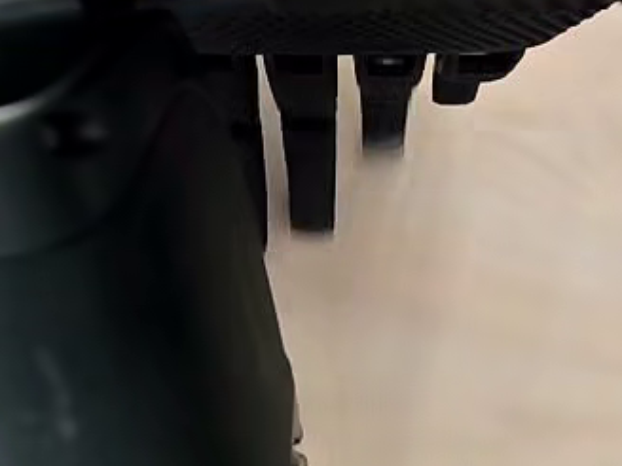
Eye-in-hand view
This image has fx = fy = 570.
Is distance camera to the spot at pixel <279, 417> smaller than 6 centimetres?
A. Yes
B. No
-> B
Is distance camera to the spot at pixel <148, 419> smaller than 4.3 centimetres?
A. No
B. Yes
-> A
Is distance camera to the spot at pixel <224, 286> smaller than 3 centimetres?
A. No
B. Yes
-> A
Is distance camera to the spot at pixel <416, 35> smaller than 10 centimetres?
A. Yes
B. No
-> A
